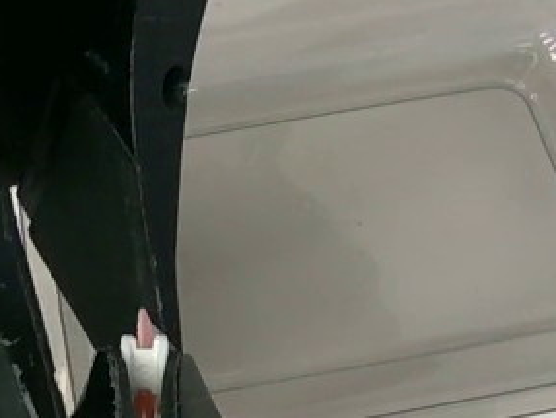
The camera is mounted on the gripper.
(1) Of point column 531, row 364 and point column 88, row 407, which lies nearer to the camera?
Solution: Point column 88, row 407
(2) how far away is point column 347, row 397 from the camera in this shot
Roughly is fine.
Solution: 477 millimeters
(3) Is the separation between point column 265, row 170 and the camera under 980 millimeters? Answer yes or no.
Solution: Yes
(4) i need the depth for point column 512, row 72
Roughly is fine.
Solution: 595 millimeters
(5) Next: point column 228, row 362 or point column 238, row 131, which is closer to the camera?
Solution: Point column 228, row 362
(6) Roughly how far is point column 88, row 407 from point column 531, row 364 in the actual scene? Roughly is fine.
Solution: 440 millimeters
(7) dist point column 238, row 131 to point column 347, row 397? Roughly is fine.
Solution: 201 millimeters
